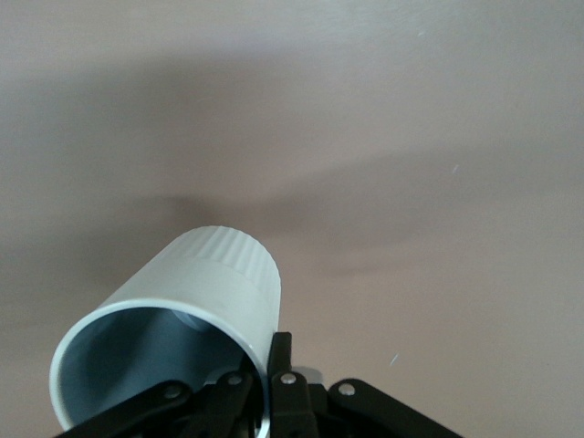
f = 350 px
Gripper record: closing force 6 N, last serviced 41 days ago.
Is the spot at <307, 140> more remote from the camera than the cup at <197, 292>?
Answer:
yes
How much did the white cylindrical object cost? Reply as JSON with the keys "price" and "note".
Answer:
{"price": null, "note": "The price can't be told from the photo."}
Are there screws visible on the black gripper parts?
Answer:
Yes, there are screws visible on the black gripper parts.
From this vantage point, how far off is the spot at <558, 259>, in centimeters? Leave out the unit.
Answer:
33.6
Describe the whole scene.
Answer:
A white, hollow, cup-like object with a ridged end is tilted on its side at the lower left, with its open end facing the camera. Black gripper fingers with visible screws reach in from the bottom edge, next to the object's rim. Behind them is a plain beige-grey surface with soft shadows and a few small light marks.
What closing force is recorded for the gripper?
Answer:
The recorded closing force for the gripper is 6 N.
